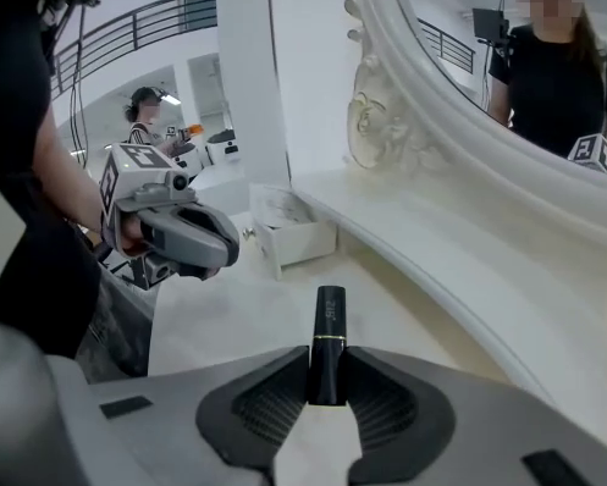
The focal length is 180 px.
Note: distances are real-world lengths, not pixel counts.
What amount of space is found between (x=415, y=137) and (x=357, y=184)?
0.386ft

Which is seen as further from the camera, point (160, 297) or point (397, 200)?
point (160, 297)

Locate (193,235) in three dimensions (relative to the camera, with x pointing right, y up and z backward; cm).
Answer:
(-9.6, 0.8, -15.3)

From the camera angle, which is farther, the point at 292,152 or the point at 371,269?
the point at 292,152

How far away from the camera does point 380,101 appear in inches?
8.68

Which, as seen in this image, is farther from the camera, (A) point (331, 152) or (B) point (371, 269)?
(A) point (331, 152)

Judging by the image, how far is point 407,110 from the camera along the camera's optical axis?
0.627 ft

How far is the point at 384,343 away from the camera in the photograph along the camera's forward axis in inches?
6.41

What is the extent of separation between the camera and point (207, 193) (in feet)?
3.168

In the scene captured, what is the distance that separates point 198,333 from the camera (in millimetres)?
208

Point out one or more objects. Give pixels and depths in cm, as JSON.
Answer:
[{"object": "black tube", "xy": [327, 333], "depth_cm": 11.1}]

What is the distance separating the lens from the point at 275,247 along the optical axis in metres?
0.237

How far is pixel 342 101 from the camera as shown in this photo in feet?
1.250

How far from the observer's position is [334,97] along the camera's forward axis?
16.01 inches

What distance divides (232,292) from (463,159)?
0.331m

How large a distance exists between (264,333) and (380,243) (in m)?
0.159

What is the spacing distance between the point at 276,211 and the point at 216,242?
0.738ft

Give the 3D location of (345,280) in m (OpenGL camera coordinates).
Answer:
(0.057, -0.052, -0.246)
